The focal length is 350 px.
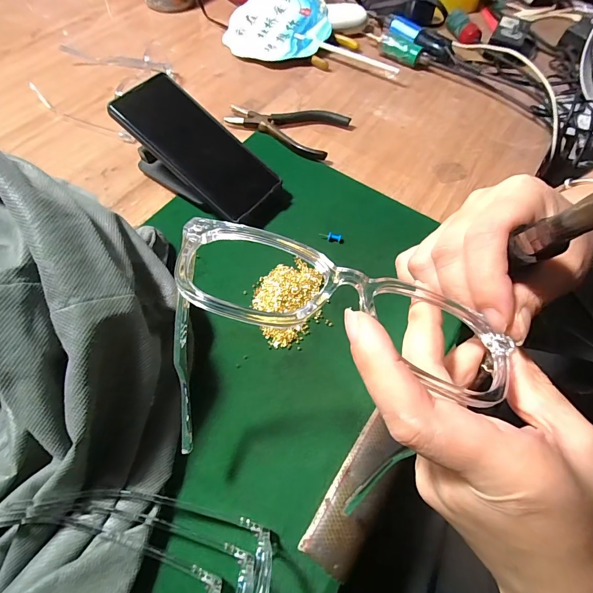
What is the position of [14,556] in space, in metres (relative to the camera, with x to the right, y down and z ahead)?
(-0.159, 0.147, 0.198)

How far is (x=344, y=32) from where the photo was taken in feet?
1.703

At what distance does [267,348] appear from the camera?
29.7 centimetres

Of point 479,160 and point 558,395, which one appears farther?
point 479,160

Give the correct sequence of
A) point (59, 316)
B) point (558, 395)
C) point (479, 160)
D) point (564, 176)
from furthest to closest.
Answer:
point (564, 176), point (479, 160), point (59, 316), point (558, 395)

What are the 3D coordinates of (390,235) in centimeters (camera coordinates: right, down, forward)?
(9.7, -6.3, 36.1)

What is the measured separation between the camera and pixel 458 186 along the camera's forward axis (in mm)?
396

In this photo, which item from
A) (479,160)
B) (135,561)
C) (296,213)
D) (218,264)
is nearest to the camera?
(135,561)

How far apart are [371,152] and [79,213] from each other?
12.71 inches

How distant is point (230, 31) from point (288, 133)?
0.232 m

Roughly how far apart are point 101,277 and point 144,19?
560mm

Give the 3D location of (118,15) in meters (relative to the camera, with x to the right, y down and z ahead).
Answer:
(-0.281, -0.445, 0.554)

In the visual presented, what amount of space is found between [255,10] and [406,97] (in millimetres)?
271

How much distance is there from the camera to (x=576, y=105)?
1.455 feet

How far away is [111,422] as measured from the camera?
22.0cm

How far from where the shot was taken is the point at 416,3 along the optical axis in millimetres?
495

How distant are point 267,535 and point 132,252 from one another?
0.225 meters

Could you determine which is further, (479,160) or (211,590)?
(479,160)

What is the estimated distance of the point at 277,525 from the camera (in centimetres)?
23.9

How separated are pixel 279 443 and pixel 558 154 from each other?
50.8cm

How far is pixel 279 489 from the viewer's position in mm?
249

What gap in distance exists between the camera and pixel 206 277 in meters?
0.331

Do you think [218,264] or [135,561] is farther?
[218,264]
